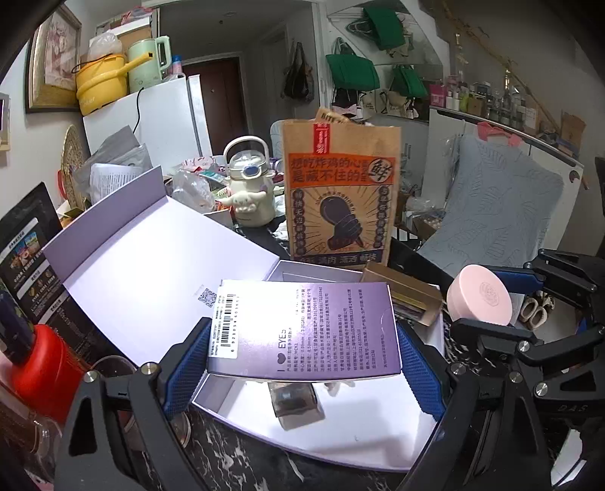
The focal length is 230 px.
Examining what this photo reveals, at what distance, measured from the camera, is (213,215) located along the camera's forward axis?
350 millimetres

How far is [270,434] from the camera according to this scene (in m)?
0.19

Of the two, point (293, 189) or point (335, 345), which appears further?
point (293, 189)

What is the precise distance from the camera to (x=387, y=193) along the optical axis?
0.29 m

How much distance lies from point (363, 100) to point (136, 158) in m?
1.92

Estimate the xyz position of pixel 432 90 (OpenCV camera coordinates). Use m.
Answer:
(0.932, -1.182, 1.142)

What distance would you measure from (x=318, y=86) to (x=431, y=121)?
3.021 ft

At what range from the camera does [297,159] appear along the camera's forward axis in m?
0.26

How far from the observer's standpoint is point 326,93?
153.9cm

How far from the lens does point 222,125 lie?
10.212 feet

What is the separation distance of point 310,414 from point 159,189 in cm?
37.5

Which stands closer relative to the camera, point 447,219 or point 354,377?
point 354,377

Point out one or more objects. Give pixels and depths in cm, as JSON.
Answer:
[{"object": "open lilac box", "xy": [340, 440], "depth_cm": 17.6}, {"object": "flat purple carton", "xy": [304, 334], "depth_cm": 10.1}]

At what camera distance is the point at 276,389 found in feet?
0.69

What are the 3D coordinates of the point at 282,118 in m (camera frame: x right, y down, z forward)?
(-0.230, -1.630, 2.408)

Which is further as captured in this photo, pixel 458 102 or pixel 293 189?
pixel 458 102

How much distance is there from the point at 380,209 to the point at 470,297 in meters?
0.21

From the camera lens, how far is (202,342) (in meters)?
0.09
